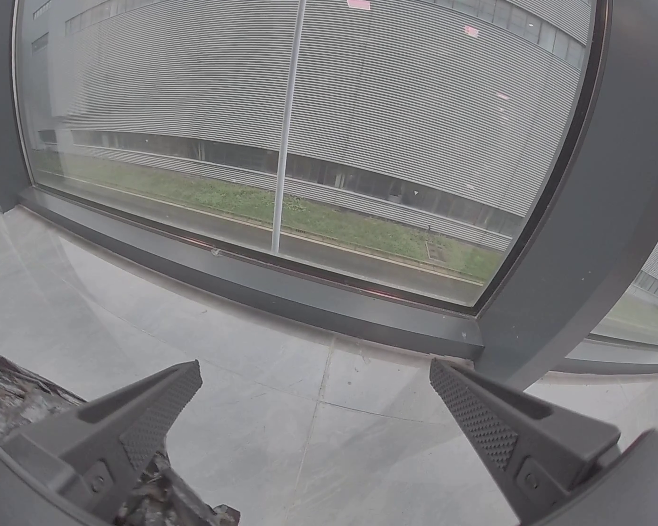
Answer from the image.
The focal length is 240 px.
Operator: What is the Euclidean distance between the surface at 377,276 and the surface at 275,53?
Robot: Estimated: 38.8 cm.
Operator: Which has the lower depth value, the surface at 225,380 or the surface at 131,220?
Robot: The closer one is the surface at 225,380.
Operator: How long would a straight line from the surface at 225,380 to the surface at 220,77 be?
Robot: ~44.0 cm
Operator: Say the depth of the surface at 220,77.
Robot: About 28.4 cm from the camera.
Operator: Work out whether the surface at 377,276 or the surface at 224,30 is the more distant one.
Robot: The surface at 377,276, it's more distant.
